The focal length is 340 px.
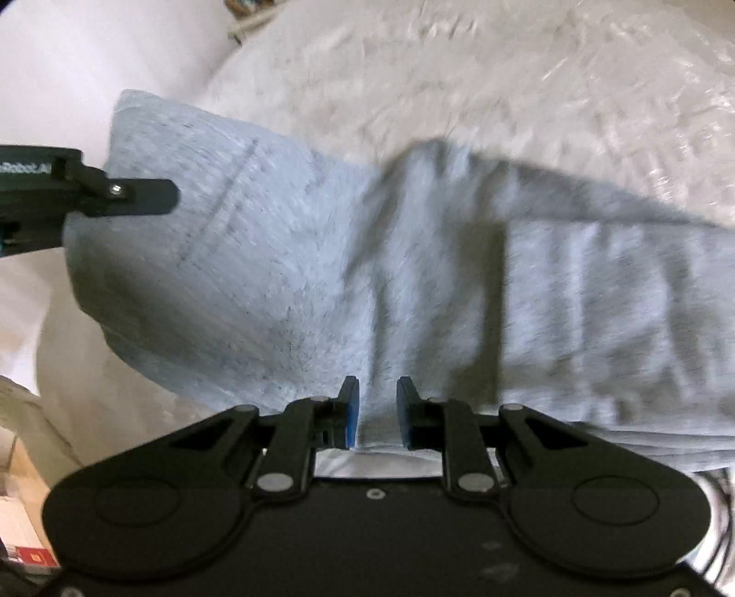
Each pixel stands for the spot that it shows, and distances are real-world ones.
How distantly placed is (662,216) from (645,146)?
8.9 cm

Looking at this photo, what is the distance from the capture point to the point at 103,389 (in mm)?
290

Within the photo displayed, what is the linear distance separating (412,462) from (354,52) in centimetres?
56.0

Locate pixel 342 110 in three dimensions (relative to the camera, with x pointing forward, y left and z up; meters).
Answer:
(0.362, 0.042, 0.234)

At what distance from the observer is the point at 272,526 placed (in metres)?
0.046

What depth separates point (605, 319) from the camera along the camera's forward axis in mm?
192

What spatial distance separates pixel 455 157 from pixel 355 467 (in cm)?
25.5

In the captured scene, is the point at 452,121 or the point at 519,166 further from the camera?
the point at 452,121

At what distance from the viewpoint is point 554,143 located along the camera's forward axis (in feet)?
0.846

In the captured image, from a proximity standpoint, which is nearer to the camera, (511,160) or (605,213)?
(605,213)

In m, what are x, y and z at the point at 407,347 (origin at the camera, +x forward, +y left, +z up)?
(0.228, -0.020, -0.028)

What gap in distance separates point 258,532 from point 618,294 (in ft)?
0.797

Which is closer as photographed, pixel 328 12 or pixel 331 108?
pixel 331 108

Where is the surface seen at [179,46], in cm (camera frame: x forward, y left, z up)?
(99.3, 87.6, 114.7)

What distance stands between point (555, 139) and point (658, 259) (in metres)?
0.145

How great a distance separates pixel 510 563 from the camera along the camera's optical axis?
3.7 centimetres

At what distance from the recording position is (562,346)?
0.198m

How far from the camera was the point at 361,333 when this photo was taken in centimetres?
24.0

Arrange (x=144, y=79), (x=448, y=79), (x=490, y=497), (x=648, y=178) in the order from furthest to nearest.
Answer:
(x=144, y=79)
(x=448, y=79)
(x=648, y=178)
(x=490, y=497)

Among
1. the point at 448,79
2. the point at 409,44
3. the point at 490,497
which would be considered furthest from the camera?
the point at 409,44

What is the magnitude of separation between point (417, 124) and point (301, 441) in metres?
0.327

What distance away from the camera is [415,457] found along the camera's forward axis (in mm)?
199

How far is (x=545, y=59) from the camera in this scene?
0.313 m
